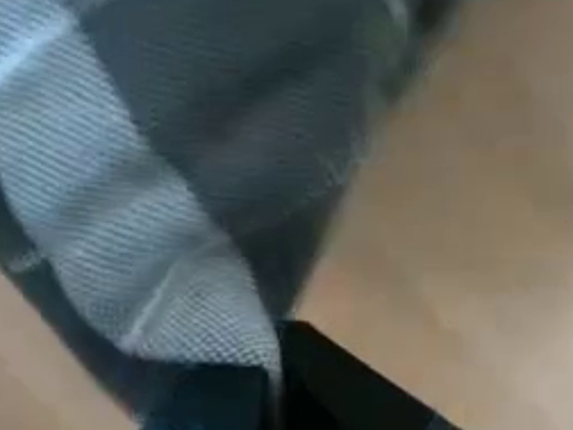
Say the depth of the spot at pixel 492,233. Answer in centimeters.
About 15.0 cm.
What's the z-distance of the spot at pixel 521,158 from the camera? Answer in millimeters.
About 146 mm.
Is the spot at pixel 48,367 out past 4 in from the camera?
Yes.
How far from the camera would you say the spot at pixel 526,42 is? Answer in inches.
About 5.6 in.
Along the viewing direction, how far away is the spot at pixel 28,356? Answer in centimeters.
About 18.2 cm.
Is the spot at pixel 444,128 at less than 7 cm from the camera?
No.
